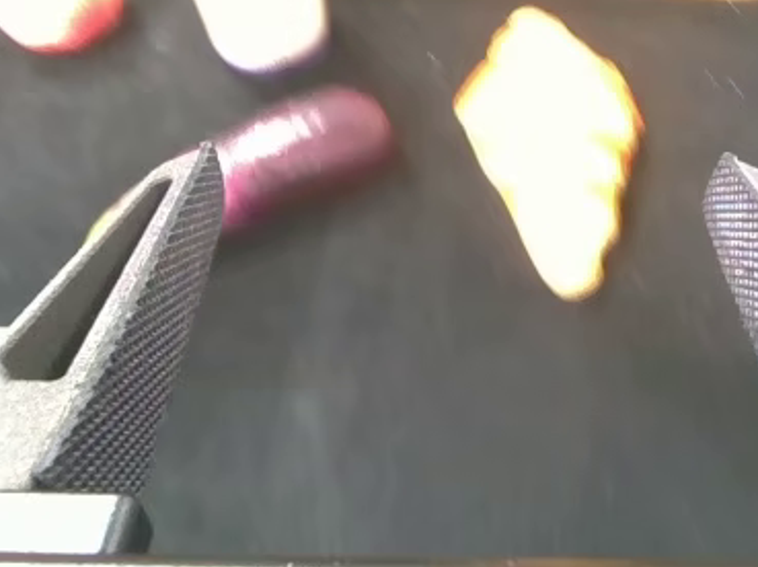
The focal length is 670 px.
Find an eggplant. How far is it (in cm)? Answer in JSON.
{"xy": [309, 148], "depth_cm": 31.2}
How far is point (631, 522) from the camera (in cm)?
26.1
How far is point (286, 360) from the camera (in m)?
0.301
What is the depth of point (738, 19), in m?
0.380
